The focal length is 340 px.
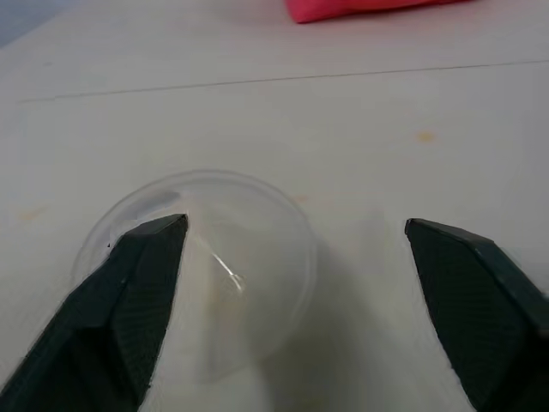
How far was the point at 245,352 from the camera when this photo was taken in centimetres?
11.3

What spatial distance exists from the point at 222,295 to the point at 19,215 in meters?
0.128

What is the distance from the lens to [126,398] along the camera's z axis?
65 millimetres

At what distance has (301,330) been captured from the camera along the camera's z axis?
0.117 metres

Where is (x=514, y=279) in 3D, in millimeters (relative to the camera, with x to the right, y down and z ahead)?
(46, 14, 63)

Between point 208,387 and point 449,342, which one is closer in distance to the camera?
point 449,342

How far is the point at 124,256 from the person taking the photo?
6.9 cm

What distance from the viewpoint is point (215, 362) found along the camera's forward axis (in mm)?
111

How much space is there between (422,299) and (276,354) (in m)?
0.055

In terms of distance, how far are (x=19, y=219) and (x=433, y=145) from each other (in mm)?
229

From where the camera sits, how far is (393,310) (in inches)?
4.66

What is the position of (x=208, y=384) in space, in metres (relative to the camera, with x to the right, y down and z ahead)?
(-0.020, 0.056, 0.106)

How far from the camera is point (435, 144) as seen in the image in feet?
0.633

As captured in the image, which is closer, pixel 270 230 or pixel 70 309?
pixel 70 309

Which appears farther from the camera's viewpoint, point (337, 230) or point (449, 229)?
point (337, 230)

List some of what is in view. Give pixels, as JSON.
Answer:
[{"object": "funnel", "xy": [202, 267]}]

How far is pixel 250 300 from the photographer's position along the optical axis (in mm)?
128

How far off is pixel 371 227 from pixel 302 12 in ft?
1.009
